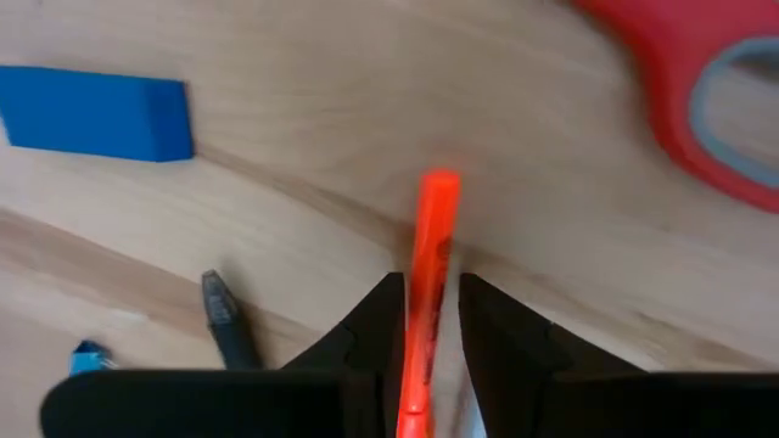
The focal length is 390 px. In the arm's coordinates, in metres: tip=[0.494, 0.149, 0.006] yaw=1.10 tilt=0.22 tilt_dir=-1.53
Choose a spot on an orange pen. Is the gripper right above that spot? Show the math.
Orange pen: pixel (430, 243)
Going straight down, the gripper lands at: (428, 287)
Offset right in the image ~ -0.001 m
Offset up in the image ~ 0.014 m
Image right, in the arm's axes = (cos(yaw), sin(yaw)) = (cos(1.10), sin(1.10)) = (0.454, 0.891)
Image up, in the arm's axes = (-sin(yaw), cos(yaw)) = (-0.891, 0.454)
Move = offset right * image right + offset up * image up = -0.001 * (0.454, 0.891) + 0.014 * (-0.891, 0.454) = (-0.013, 0.005) m
Target = tip + move = (0.494, 0.149) + (-0.013, 0.005) = (0.481, 0.154) m
Distance to move = sqrt((-0.013)**2 + 0.005**2) = 0.014 m
Lined up (within 0.02 m)? 0.014 < 0.02, so yes
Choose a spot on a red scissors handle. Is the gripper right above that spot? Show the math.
Red scissors handle: pixel (688, 97)
Going straight down, the gripper lands at: (428, 287)
Offset right in the image ~ 0.051 m
Offset up in the image ~ 0.053 m
Image right, in the arm's axes = (cos(yaw), sin(yaw)) = (cos(1.10), sin(1.10)) = (0.454, 0.891)
Image up, in the arm's axes = (-sin(yaw), cos(yaw)) = (-0.891, 0.454)
Move = offset right * image right + offset up * image up = 0.051 * (0.454, 0.891) + 0.053 * (-0.891, 0.454) = (-0.024, 0.070) m
Target = tip + move = (0.494, 0.149) + (-0.024, 0.070) = (0.470, 0.219) m
Distance to move = sqrt((-0.024)**2 + 0.070**2) = 0.074 m
Lined up (within 0.02 m)? 0.074 >= 0.02, so no
